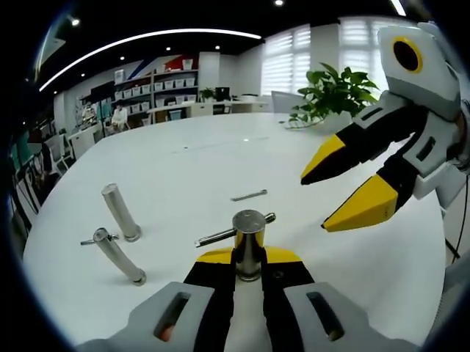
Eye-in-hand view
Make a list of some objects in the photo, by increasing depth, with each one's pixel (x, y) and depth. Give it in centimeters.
green potted plant: [330, 94], 53.3 cm
white chair: [283, 102], 120.5 cm
white window blind: [286, 55], 260.7 cm
green potted plant: [207, 94], 273.4 cm
white storage bin: [136, 91], 319.1 cm
white storage bin: [145, 89], 330.9 cm
white storage bin: [158, 86], 345.5 cm
white storage bin: [145, 106], 354.7 cm
white storage bin: [187, 64], 356.1 cm
white storage bin: [159, 103], 371.2 cm
white storage bin: [179, 83], 371.8 cm
white storage bin: [189, 82], 385.8 cm

